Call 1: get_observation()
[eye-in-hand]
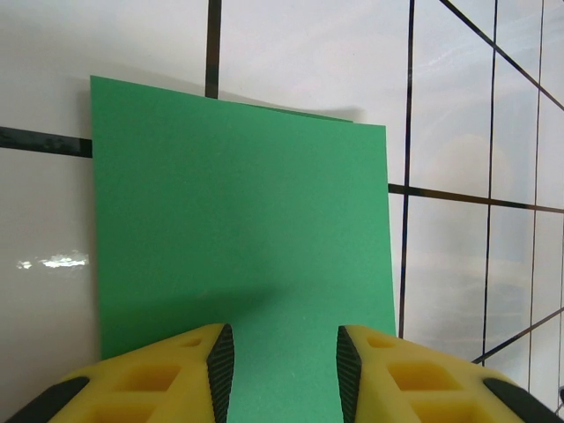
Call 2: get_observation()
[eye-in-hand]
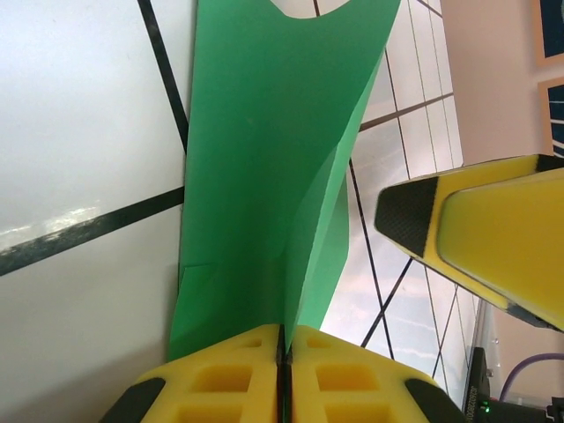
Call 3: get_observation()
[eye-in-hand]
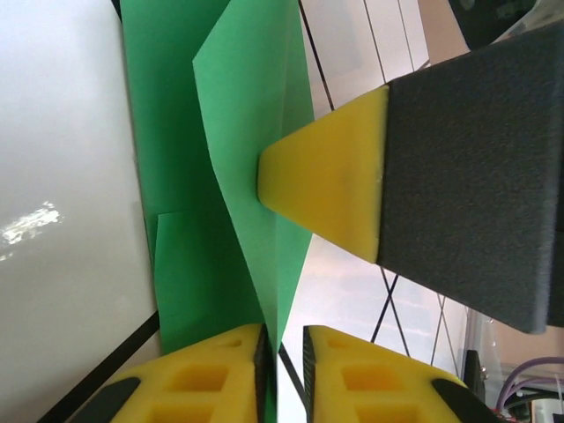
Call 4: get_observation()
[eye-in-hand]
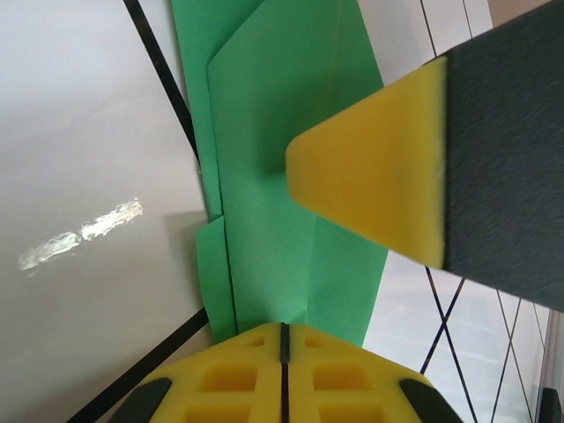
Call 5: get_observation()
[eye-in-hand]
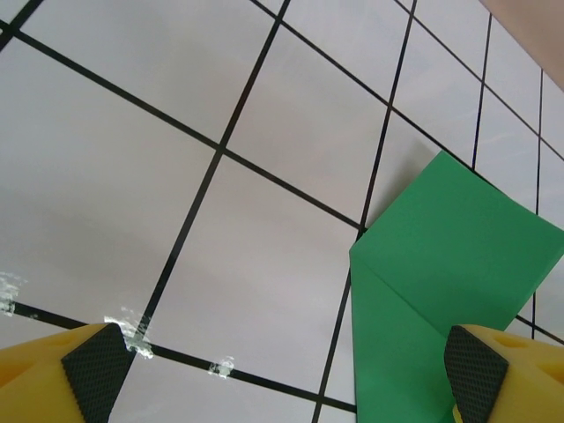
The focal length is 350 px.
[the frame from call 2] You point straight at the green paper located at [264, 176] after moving 0.6 centimetres to the left and 3.7 centimetres up.
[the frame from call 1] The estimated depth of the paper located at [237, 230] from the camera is 9.7 centimetres.
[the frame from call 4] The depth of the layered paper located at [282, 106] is 10.1 centimetres.
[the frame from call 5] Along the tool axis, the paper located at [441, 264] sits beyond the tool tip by 10.8 centimetres.
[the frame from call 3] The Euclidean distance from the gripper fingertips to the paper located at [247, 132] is 5.6 centimetres.
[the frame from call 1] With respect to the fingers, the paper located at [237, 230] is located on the left.
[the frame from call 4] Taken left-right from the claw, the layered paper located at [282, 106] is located 0.1 centimetres to the left.
